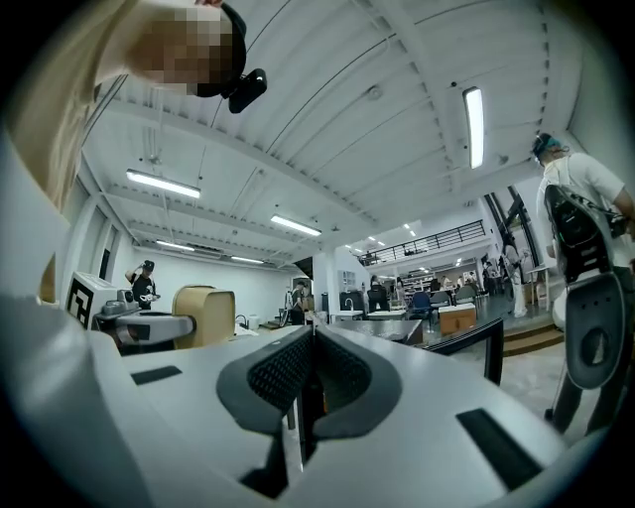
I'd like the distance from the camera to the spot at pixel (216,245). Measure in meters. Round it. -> 4.18 m
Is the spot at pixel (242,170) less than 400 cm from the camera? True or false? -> true
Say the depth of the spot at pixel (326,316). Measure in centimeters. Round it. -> 392 cm
